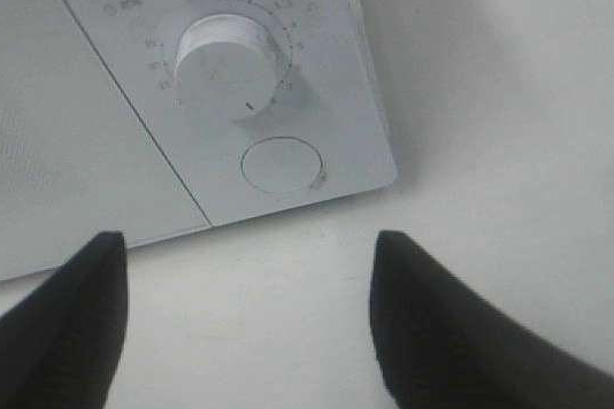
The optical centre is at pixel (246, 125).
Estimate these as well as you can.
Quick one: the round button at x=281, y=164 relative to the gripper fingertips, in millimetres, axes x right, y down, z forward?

[15, -12, 134]

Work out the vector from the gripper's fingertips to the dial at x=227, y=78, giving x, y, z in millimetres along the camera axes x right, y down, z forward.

[-7, -47, 85]

